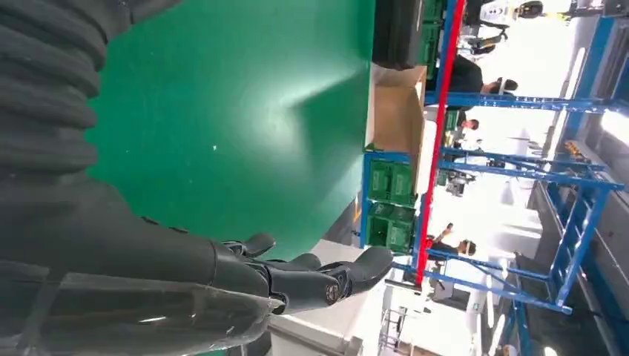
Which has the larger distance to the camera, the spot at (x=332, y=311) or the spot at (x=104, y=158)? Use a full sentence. Of the spot at (x=332, y=311) and the spot at (x=104, y=158), the more distant from the viewpoint is the spot at (x=332, y=311).
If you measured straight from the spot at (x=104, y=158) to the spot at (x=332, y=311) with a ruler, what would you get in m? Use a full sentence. Between the spot at (x=104, y=158) and the spot at (x=332, y=311), the distance is 1.202 m.
